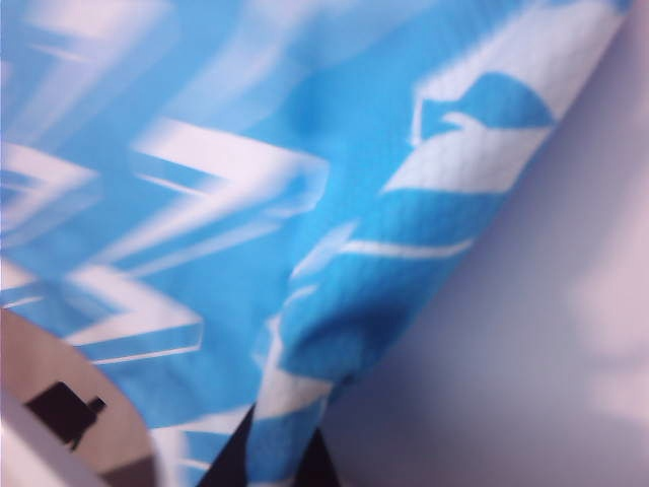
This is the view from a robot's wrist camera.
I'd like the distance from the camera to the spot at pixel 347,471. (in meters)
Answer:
0.157 m
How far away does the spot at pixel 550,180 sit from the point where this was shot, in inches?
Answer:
4.4 in
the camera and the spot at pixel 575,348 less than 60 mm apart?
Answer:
no
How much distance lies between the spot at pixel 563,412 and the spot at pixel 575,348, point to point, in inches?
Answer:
0.7 in
